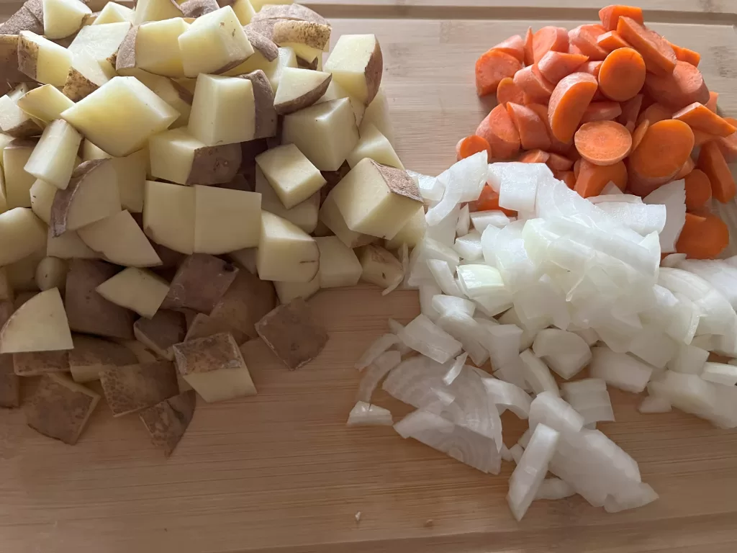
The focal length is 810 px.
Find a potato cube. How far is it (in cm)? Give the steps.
Location: (120, 115)
Endpoints: (64, 118), (176, 112)
Apparent span = sqrt((176 - 64)**2 + (118 - 112)**2) = 112 px
Physical span ~ 3.3 cm
Distance = focal length * physical span / apparent span = 810 * 3.3 / 112 = 23.9 cm
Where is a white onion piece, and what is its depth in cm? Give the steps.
Location: (451, 440)
Endpoints: (402, 419), (500, 461)
Apparent span = sqrt((500 - 402)**2 + (461 - 419)**2) = 107 px
Physical span ~ 3.4 cm
Distance = focal length * physical span / apparent span = 810 * 3.4 / 107 = 25.7 cm
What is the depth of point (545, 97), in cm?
29.7
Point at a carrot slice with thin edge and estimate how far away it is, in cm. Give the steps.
Location: (603, 142)
Endpoints: (573, 140), (632, 145)
Apparent span = sqrt((632 - 573)**2 + (145 - 140)**2) = 59 px
Physical span ~ 2.0 cm
Distance = focal length * physical span / apparent span = 810 * 2.0 / 59 = 27.5 cm
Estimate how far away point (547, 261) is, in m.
0.261
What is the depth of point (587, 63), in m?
0.296
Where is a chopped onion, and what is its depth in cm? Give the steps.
Location: (369, 415)
Endpoints: (348, 415), (391, 417)
Apparent span = sqrt((391 - 348)**2 + (417 - 415)**2) = 43 px
Physical span ~ 1.3 cm
Distance = focal length * physical span / apparent span = 810 * 1.3 / 43 = 24.5 cm
